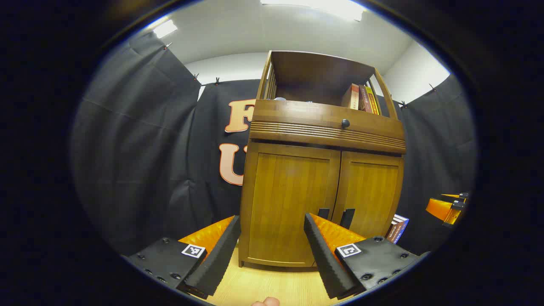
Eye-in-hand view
**depth of the cabinet near (323, 178)
Answer in cm. Leave out the unit.**
38.3

**how far away is the point at (254, 219) from the camera in this shot
Answer in cm. Leave out the unit.**
38.4

**i need the depth for the point at (323, 95)
Answer in cm. Leave out the unit.**
81.6

**What is the depth value of the point at (314, 55)? Answer in cm. Leave out the unit.**
50.8

**Would you say the point at (284, 155) is behind the point at (314, 227), depth-wise, from the camera's view?**
Yes

**Depth to the point at (290, 142), please. Answer in cm. Leave out the unit.**
39.4

